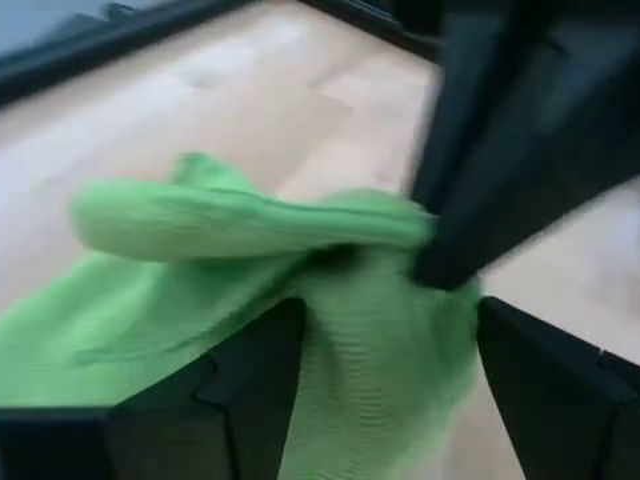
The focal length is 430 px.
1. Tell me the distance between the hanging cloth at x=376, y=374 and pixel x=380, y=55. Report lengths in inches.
16.0
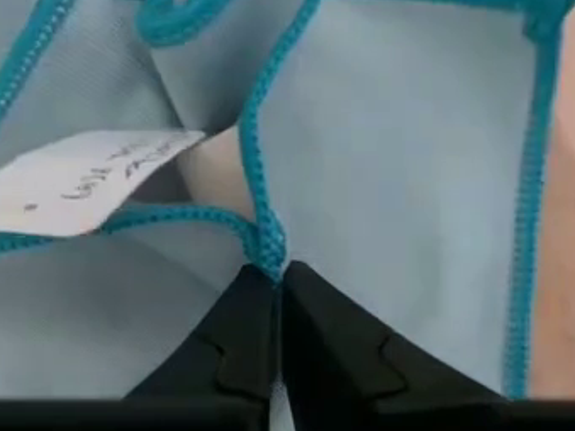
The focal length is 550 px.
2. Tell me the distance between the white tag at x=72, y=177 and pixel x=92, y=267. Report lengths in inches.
1.1
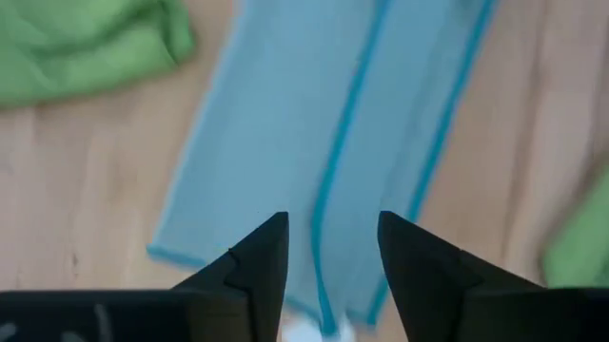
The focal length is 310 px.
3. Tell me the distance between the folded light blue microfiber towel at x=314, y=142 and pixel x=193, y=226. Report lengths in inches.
4.5
